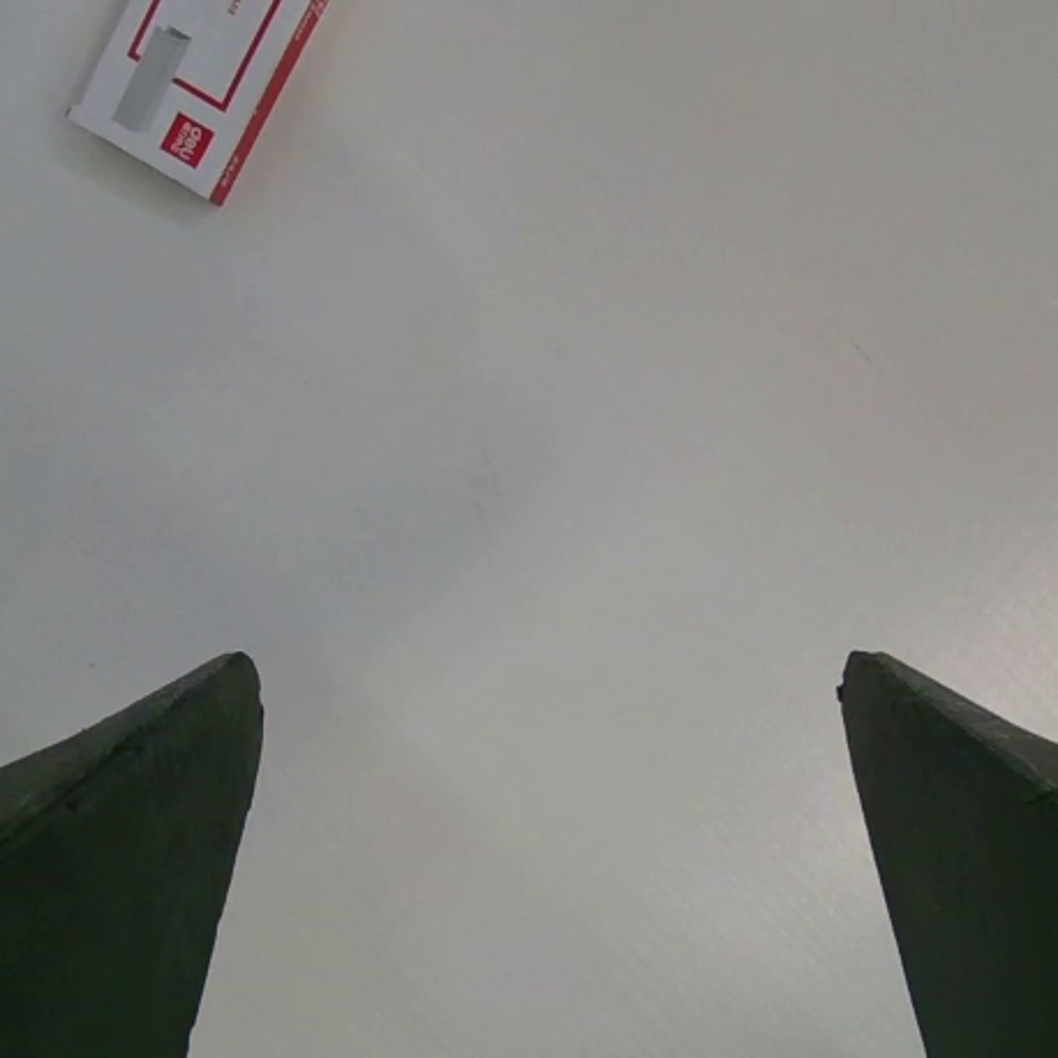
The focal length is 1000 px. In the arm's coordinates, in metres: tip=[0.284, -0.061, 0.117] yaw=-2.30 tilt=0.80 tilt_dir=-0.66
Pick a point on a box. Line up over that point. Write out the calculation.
Box: pixel (199, 56)
Spot straight below the gripper: (585, 595)
Offset right in the picture ≈ -0.092 m
Offset up in the picture ≈ 0.133 m
Picture right, in the arm's axes = (cos(yaw), sin(yaw)) = (cos(-2.30), sin(-2.30)) = (-0.666, -0.746)
Picture up, in the arm's axes = (-sin(yaw), cos(yaw)) = (0.746, -0.666)
Move = offset right * picture right + offset up * picture up = -0.092 * (-0.666, -0.746) + 0.133 * (0.746, -0.666) = (0.160, -0.020) m
Goal = tip + move = (0.284, -0.061) + (0.160, -0.020) = (0.444, -0.081) m
Distance to move = sqrt(0.160^2 + (-0.020)^2) = 0.161 m
Lined up before the move (within 0.02 m)? 0.161 >= 0.02, so no
